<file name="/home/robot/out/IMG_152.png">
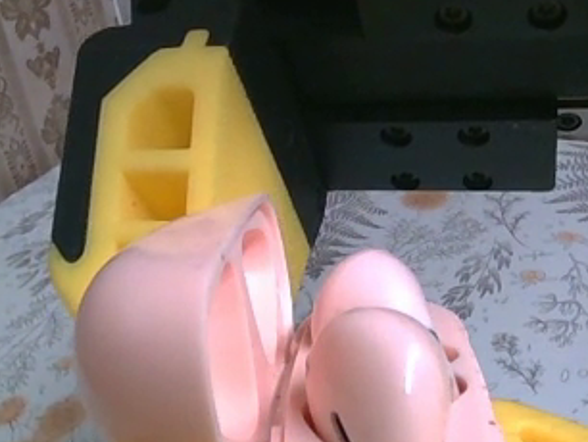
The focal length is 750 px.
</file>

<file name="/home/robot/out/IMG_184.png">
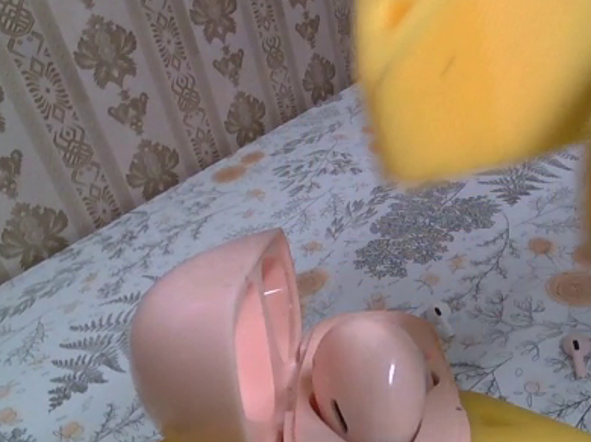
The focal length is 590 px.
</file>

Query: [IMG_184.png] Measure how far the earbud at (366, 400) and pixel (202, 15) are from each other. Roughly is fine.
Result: 68 cm
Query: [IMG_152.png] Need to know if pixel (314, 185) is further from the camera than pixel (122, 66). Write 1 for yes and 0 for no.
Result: 1
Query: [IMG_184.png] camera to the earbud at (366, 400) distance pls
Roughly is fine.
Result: 6 cm
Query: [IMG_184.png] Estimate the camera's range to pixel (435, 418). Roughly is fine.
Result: 6 cm
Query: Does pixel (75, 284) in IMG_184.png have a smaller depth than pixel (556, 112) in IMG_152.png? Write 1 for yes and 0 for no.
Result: 0
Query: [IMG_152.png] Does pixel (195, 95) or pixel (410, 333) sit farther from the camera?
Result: pixel (195, 95)
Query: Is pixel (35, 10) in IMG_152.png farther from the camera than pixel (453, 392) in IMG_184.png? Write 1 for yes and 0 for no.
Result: 1
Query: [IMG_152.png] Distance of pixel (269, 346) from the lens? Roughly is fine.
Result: 8 cm
